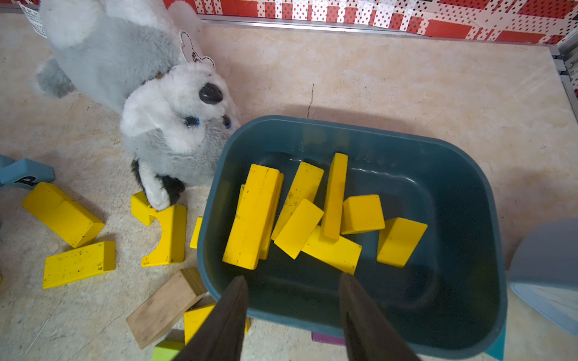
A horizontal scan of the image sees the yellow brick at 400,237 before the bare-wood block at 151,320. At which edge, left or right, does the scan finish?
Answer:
left
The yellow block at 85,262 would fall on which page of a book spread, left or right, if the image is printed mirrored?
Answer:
right
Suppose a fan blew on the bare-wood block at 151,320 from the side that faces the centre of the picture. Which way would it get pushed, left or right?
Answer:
left
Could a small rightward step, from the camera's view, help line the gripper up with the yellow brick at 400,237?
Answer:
yes
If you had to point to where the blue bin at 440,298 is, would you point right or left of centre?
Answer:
right
